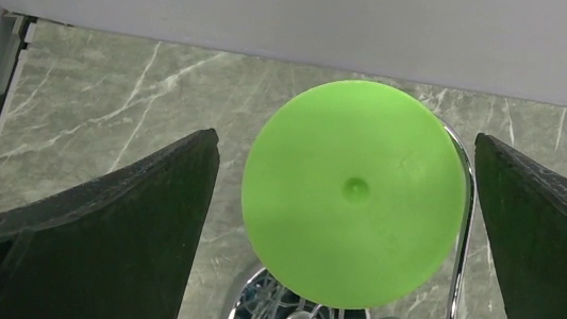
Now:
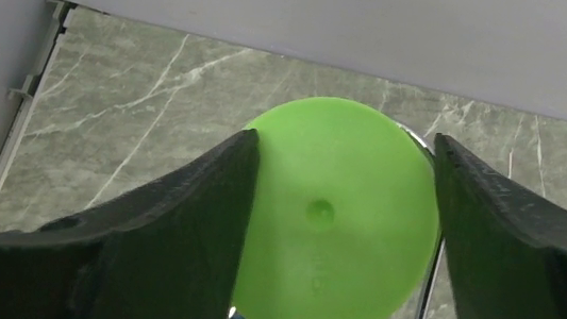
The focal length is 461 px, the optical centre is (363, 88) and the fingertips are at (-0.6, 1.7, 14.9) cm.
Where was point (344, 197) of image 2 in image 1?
[377, 174]
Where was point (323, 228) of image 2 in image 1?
[359, 202]
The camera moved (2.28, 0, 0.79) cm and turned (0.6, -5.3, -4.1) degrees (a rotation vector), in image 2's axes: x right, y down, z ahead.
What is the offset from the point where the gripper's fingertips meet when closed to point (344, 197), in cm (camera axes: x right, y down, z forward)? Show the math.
Match in image 1: (377, 174)
Lens distortion: small
Without the rotation = (377, 174) rotated by (-0.6, 5.3, 4.1) degrees = (414, 182)
Parallax in x = 414 − 344 = 70 px
Pixels from centre = 414 − 363 = 51 px
Depth = (focal length × move right − pixels from centre × move ahead) ÷ parallax = (461 × 2.28 − 51 × 0.79) ÷ 70 = (1051.08 − 40.29) ÷ 70 = 1010.79 ÷ 70 = 14.4 cm
Right of the camera = (x − centre x) × depth ÷ focal length = (344 − 363) × 14.4 ÷ 461 = -0.6 cm
Down from the camera = (y − centre y) × depth ÷ focal length = (197 − 88) × 14.4 ÷ 461 = 3.4 cm
From the fingertips = (right, down, depth) − fingertips = (-0.6, 3.4, 14.4) − (-0.6, 1.7, 14.9) = (0.0, 1.7, -0.5) cm
If I closed now, would that point be between the fingertips? yes
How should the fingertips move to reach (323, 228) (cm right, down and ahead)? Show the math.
Match in image 1: (359, 202)
Lens distortion: small
Without the rotation = (359, 202) rotated by (-0.6, 5.3, 4.1) degrees = (393, 208)
Parallax in x = 393 − 323 = 70 px
Pixels from centre = 393 − 363 = 30 px
Depth = (focal length × move right − pixels from centre × move ahead) ÷ parallax = (461 × 2.28 − 30 × 0.79) ÷ 70 = (1051.08 − 23.7) ÷ 70 = 1027.38 ÷ 70 = 14.7 cm
Right of the camera = (x − centre x) × depth ÷ focal length = (323 − 363) × 14.7 ÷ 461 = -1.3 cm
Down from the camera = (y − centre y) × depth ÷ focal length = (228 − 88) × 14.7 ÷ 461 = 4.5 cm
From the fingertips = (right, down, depth) − fingertips = (-1.3, 4.5, 14.7) − (-0.6, 1.7, 14.9) = (-0.7, 2.8, -0.2) cm
If I closed now, would that point be between the fingertips? maybe
